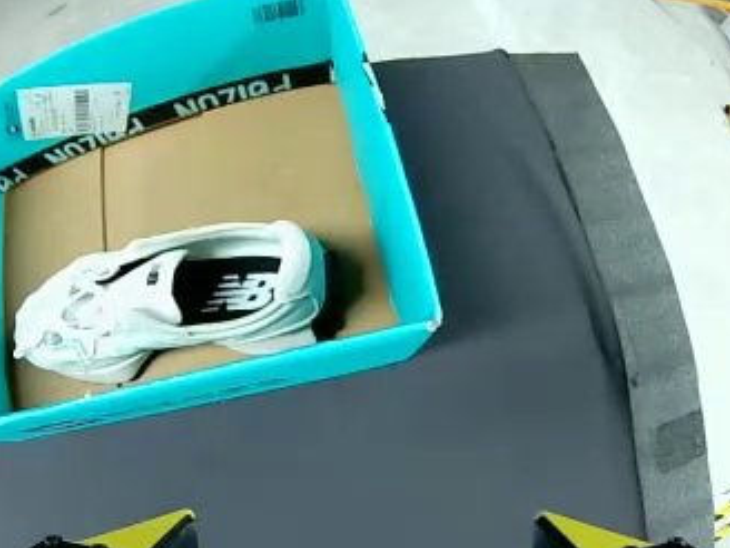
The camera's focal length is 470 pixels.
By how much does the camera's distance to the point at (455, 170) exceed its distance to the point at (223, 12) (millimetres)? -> about 109 millimetres
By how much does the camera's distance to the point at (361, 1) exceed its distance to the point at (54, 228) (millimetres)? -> about 1110 millimetres
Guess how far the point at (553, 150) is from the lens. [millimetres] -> about 437 millimetres
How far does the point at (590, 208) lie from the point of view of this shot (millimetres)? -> about 420 millimetres
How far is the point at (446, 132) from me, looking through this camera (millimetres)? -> about 439 millimetres
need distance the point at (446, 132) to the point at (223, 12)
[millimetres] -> about 234 millimetres
